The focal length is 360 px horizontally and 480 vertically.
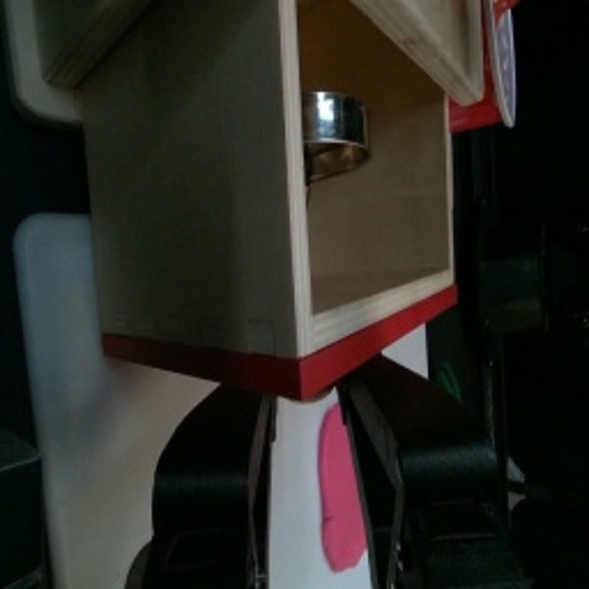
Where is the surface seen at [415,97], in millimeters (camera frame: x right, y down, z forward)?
(43, -55, 130)

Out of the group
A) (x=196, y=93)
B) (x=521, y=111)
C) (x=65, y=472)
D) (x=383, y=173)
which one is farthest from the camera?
(x=521, y=111)

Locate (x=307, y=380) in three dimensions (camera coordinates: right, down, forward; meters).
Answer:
(0.002, 0.011, 0.066)

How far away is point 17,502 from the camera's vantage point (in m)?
0.07

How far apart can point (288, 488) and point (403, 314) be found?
10.2cm

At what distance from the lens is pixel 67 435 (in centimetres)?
10.1

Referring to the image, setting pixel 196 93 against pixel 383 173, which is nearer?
pixel 196 93

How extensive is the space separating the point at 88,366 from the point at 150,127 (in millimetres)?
58

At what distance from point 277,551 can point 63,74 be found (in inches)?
6.23

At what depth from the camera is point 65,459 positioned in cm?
10.0

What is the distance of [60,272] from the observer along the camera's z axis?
101mm

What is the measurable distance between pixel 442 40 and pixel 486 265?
39.5 cm

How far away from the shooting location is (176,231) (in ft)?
0.27

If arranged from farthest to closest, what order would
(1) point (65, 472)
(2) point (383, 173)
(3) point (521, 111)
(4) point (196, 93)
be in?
(3) point (521, 111) → (2) point (383, 173) → (1) point (65, 472) → (4) point (196, 93)

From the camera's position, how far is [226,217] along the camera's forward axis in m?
0.07

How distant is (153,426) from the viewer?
12.1 centimetres

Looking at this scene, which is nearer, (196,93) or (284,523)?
(196,93)

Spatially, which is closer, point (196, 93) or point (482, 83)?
point (196, 93)

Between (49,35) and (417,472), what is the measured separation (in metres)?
0.12

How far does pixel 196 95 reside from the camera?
73 millimetres

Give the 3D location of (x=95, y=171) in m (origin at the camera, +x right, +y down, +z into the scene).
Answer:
(-0.057, -0.027, 0.101)

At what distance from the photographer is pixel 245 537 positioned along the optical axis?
0.07m

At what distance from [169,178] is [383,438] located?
0.227 ft
